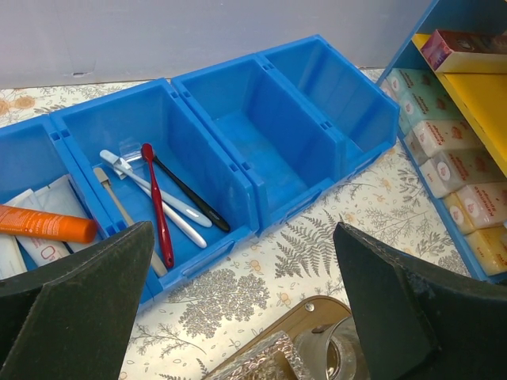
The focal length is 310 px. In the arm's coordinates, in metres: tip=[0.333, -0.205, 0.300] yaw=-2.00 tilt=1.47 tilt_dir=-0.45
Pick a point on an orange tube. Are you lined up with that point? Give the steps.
Orange tube: at (25, 222)
Where the gripper would land if it went straight down: (192, 332)
Error right in the picture ≈ -0.203 m
Error up in the picture ≈ 0.097 m
Picture right, in the arm's axes = (cos(yaw), sin(yaw)) = (cos(-2.00), sin(-2.00)) = (-0.416, -0.909)
Picture up, in the arm's axes = (-sin(yaw), cos(yaw)) = (0.909, -0.416)
Move = error right * picture right + error up * picture up = -0.203 * (-0.416, -0.909) + 0.097 * (0.909, -0.416) = (0.173, 0.144) m
Goal = tip + move = (0.333, -0.205) + (0.173, 0.144) = (0.506, -0.061) m
Length of the move = sqrt(0.173^2 + 0.144^2) = 0.225 m
Lined up (within 0.02 m)? 0.225 >= 0.02, so no
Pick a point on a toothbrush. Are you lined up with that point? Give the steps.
Toothbrush: at (146, 150)
Where the gripper would land if it went straight down: (192, 332)
Error right in the picture ≈ -0.094 m
Error up in the picture ≈ 0.232 m
Picture right, in the arm's axes = (cos(yaw), sin(yaw)) = (cos(-2.00), sin(-2.00)) = (-0.416, -0.909)
Picture up, in the arm's axes = (-sin(yaw), cos(yaw)) = (0.909, -0.416)
Move = error right * picture right + error up * picture up = -0.094 * (-0.416, -0.909) + 0.232 * (0.909, -0.416) = (0.250, -0.011) m
Goal = tip + move = (0.333, -0.205) + (0.250, -0.011) = (0.583, -0.216) m
Length of the move = sqrt(0.250^2 + (-0.011)^2) = 0.250 m
Lined up (within 0.02 m)? 0.250 >= 0.02, so no
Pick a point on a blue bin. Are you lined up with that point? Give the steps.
Blue bin: at (146, 112)
Where the gripper would land if it went straight down: (192, 332)
Error right in the picture ≈ -0.098 m
Error up in the picture ≈ 0.265 m
Picture right, in the arm's axes = (cos(yaw), sin(yaw)) = (cos(-2.00), sin(-2.00)) = (-0.416, -0.909)
Picture up, in the arm's axes = (-sin(yaw), cos(yaw)) = (0.909, -0.416)
Move = error right * picture right + error up * picture up = -0.098 * (-0.416, -0.909) + 0.265 * (0.909, -0.416) = (0.282, -0.021) m
Goal = tip + move = (0.333, -0.205) + (0.282, -0.021) = (0.615, -0.226) m
Length of the move = sqrt(0.282^2 + (-0.021)^2) = 0.283 m
Lined up (within 0.02 m)? 0.283 >= 0.02, so no
